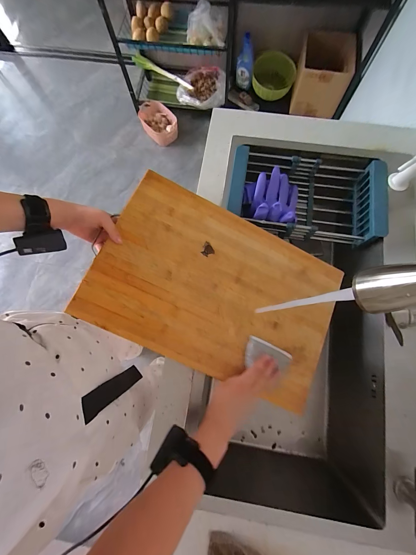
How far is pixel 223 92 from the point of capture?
138.2 centimetres

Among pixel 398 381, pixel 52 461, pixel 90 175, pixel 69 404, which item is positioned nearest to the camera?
pixel 52 461

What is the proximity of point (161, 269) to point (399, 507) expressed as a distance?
0.593 metres

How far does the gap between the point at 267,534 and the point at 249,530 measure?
32 mm

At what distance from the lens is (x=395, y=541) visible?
398 mm

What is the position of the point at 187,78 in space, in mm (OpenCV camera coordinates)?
(-122, -1207, 1484)

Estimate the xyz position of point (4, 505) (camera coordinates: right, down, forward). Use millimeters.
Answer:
(-128, 144, 154)

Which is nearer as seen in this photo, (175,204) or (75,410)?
(75,410)

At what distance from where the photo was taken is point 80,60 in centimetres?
164.3

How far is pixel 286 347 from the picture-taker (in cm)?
49.0

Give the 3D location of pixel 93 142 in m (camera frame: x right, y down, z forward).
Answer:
(-0.693, -0.819, 1.488)

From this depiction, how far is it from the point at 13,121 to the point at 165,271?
1913 millimetres

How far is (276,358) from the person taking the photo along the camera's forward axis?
473mm

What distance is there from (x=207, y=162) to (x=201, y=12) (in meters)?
0.982

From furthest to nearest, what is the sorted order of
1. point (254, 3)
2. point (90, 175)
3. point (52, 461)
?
point (90, 175) → point (254, 3) → point (52, 461)

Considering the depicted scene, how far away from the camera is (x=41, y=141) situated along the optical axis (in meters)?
1.549

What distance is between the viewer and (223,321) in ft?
1.581

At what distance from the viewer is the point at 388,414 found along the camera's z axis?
1.571 feet

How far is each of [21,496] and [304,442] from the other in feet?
2.091

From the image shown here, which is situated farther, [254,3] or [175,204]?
[254,3]

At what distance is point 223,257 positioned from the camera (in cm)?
50.0

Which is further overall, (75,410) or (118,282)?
(118,282)

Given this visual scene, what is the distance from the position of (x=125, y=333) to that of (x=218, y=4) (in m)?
1.539
